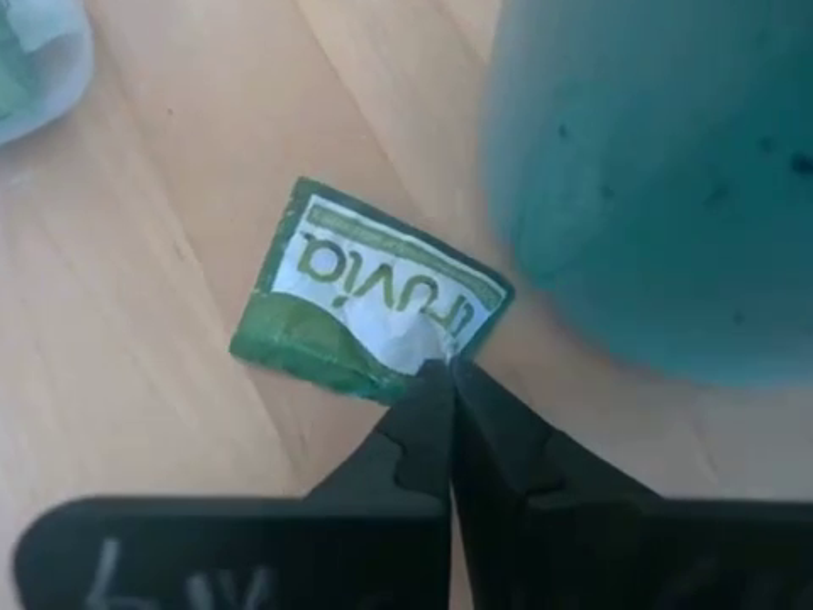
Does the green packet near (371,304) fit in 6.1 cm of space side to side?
yes
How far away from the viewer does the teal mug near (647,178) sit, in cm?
Roughly 6.6 cm.
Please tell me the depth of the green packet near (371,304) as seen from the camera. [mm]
The green packet near (371,304) sits about 112 mm away.
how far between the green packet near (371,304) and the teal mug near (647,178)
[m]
Somewhere around 0.060 m.
